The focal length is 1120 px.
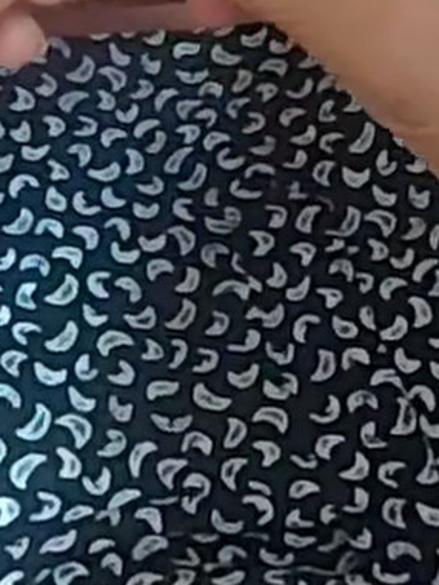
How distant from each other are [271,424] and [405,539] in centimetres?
6.1

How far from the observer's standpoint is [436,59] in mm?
190

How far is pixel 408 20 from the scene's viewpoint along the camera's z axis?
188 mm

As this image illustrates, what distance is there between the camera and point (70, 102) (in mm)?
465

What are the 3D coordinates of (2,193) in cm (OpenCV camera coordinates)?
(-8.3, -3.9, 43.8)

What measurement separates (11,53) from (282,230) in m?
0.221

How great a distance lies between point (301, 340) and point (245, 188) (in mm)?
70

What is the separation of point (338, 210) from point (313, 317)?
47 millimetres

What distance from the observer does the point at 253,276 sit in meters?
0.437

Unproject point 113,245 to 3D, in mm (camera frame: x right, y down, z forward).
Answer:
(-41, -18, 439)

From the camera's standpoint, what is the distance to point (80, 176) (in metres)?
0.450

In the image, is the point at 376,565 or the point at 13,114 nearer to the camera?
the point at 376,565

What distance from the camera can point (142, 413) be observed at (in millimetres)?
407

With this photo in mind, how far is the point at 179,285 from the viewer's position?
0.435 metres

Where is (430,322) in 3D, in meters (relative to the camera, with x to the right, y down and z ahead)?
(0.078, 0.011, 0.414)

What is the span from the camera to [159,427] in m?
0.404

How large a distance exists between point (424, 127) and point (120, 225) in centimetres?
25.9

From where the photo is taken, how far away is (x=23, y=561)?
388mm

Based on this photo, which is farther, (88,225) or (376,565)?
(88,225)

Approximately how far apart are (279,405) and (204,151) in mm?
114
